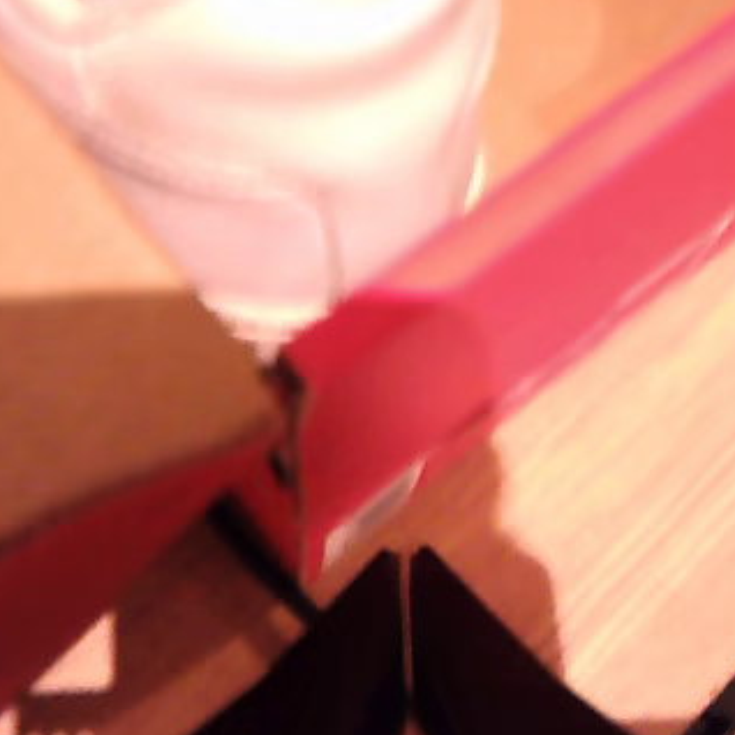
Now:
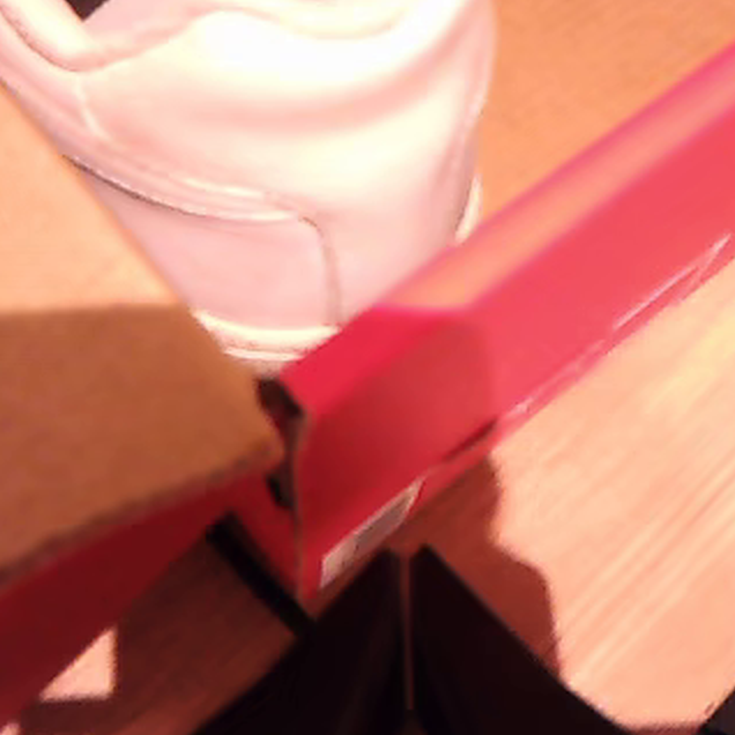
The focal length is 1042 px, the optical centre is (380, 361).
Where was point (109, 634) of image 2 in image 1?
[109, 619]
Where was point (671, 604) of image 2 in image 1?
[675, 586]
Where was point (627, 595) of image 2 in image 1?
[630, 577]
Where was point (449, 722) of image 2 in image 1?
on the gripper
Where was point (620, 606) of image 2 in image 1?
[623, 588]
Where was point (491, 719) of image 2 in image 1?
on the gripper
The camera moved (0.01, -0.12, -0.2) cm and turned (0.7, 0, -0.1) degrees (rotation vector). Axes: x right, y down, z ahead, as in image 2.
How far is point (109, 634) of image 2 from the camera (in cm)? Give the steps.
In image 1: (109, 619)
Lens distortion: small
Without the rotation = (109, 619) rotated by (-0.7, 0, 0.1) degrees = (108, 632)
Disparity in y = 632 - 634 = -2 px, too small to triangulate
Depth by eye ≈ 18.7 cm
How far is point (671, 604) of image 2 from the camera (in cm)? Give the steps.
In image 1: (675, 586)
Lens distortion: small
Without the rotation = (675, 586) rotated by (-0.7, 0, 0.1) degrees = (675, 600)
Disparity in x = 675 - 671 = 4 px, too small to triangulate
Depth by eye ≈ 19.6 cm
